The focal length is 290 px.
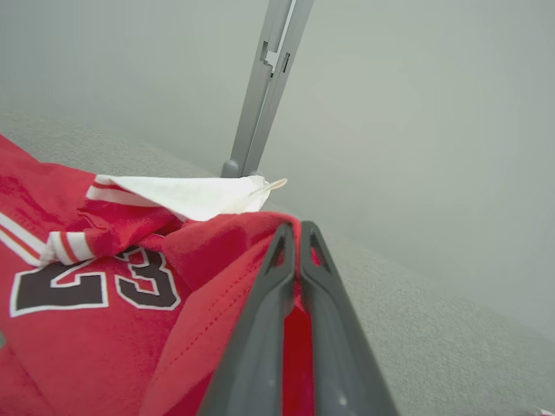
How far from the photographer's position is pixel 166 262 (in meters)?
0.21

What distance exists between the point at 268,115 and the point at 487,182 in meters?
0.45

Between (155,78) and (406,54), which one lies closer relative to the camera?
(406,54)

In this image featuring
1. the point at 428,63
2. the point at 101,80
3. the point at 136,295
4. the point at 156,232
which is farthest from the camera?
the point at 101,80

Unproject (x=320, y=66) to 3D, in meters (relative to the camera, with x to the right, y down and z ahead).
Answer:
(0.080, -0.263, 0.527)

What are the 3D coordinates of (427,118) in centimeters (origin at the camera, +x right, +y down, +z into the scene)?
(27.1, -16.2, 50.6)

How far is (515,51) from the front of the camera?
422 mm

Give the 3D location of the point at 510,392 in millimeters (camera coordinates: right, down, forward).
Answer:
(212, 168, 246)

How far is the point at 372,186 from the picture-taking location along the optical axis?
1.953ft

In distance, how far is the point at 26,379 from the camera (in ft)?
0.42

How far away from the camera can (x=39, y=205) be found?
0.19m

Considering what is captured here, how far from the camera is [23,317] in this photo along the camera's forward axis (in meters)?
0.14

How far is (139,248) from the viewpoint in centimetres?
21.1

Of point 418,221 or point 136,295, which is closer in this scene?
point 136,295

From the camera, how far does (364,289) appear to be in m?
0.29

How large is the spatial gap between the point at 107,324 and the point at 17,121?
0.997 feet

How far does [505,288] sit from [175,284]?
702mm

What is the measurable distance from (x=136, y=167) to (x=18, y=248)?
172 mm

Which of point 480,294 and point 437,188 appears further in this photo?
point 480,294

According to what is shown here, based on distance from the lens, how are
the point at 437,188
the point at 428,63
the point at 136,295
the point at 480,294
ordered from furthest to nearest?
the point at 480,294 → the point at 437,188 → the point at 428,63 → the point at 136,295

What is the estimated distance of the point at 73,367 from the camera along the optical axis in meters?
0.13

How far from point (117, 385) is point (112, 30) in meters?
0.75

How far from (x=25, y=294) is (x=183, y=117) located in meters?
0.59
